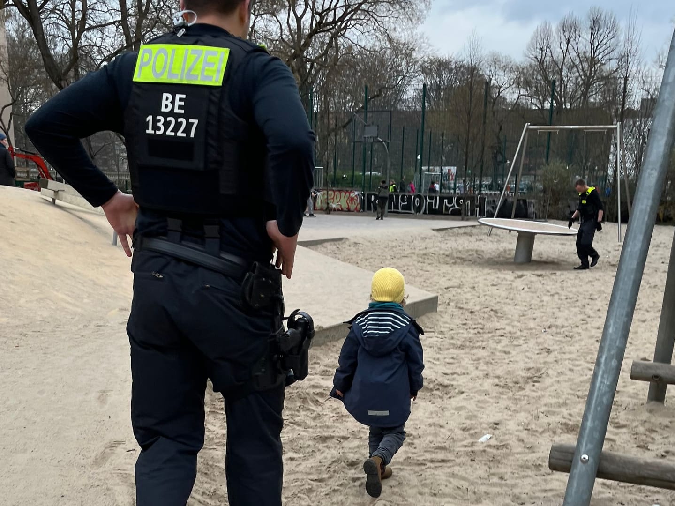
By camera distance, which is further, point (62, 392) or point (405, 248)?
point (405, 248)

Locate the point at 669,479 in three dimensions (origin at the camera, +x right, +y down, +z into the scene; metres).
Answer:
(1.26, 0.86, 2.47)

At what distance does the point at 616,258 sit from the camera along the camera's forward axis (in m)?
12.6

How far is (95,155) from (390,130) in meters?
12.0

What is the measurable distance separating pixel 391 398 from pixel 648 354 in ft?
11.7

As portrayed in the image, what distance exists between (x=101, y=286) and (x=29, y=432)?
4.00 m

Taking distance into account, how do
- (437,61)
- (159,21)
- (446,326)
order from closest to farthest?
(446,326) < (159,21) < (437,61)

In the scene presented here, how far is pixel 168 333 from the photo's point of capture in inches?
69.0

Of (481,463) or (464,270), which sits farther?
(464,270)

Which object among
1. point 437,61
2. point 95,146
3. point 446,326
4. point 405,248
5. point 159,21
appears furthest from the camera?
point 95,146

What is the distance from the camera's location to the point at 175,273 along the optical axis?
1.73 meters

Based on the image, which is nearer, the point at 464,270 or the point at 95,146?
the point at 464,270

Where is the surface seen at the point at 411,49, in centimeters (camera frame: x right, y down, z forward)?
(363, -995, 3153)

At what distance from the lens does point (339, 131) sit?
30.3 m

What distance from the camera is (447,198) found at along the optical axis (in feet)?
81.3

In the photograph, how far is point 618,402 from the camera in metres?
4.47

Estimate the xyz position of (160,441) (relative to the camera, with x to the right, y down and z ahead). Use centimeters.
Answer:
(-50, 53, 180)

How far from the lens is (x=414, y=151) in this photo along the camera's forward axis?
1073 inches

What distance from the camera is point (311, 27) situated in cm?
2751

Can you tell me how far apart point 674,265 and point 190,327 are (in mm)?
3149

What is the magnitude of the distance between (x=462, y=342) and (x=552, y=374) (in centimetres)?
114

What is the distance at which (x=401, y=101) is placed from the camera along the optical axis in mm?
29401

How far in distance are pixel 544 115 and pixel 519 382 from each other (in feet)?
86.5
